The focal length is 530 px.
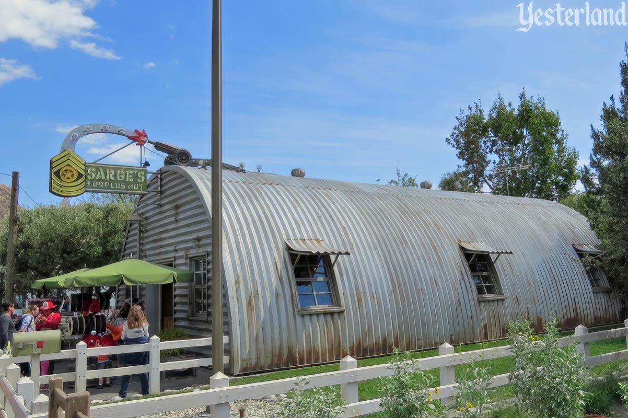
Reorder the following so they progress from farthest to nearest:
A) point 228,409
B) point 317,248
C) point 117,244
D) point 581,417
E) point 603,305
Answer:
point 117,244, point 603,305, point 317,248, point 581,417, point 228,409

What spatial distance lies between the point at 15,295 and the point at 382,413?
42056mm

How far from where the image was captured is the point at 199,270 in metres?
14.6

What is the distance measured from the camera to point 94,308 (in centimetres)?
1592

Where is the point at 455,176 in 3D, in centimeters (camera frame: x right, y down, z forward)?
(1272, -294, 4744)

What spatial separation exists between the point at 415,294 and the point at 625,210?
579 centimetres

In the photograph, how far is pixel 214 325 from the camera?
8094 mm

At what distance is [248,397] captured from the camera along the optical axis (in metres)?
5.61

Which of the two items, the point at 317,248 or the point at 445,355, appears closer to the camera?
the point at 445,355

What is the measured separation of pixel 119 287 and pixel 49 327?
8.40 meters

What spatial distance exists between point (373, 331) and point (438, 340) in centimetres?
233

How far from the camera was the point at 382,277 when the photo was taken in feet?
47.1

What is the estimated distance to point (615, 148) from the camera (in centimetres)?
1384

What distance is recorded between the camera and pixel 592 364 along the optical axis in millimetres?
8859

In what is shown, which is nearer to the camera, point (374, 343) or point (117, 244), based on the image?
point (374, 343)

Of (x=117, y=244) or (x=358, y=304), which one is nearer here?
(x=358, y=304)

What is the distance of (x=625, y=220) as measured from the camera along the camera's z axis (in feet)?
45.1

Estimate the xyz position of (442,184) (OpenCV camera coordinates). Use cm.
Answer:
(1246, -236, 5119)

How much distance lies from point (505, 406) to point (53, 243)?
34064 millimetres

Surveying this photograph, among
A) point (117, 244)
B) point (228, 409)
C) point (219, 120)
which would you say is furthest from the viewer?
point (117, 244)

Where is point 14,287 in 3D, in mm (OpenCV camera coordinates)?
(-21338, 5600, 37531)

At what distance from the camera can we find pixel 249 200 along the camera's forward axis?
1404 centimetres

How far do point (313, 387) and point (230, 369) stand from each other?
6.08m
